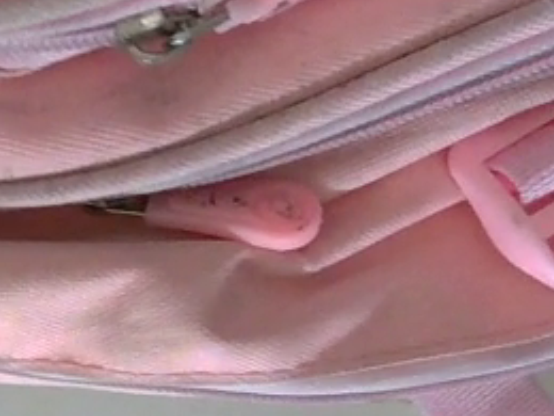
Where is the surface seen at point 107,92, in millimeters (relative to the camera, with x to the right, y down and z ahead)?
(-27, -18, 132)

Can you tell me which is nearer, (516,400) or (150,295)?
(150,295)

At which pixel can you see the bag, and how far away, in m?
(154,304), 0.147 m

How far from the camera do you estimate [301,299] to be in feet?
0.512

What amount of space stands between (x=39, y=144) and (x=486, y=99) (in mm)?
75

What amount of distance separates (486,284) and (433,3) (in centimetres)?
5.7

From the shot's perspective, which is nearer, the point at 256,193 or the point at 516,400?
the point at 256,193

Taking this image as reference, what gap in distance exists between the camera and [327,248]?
15.7cm

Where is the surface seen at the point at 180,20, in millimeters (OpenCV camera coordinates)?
(-15, -29, 128)

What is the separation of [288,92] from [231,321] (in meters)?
0.043

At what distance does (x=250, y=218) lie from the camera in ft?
0.491

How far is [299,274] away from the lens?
15.6 cm

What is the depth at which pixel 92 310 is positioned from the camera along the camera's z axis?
14.6 centimetres

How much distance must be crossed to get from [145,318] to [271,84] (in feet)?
0.155

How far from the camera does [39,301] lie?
142 mm

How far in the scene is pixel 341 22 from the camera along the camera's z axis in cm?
13.5

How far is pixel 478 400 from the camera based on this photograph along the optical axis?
0.693 feet
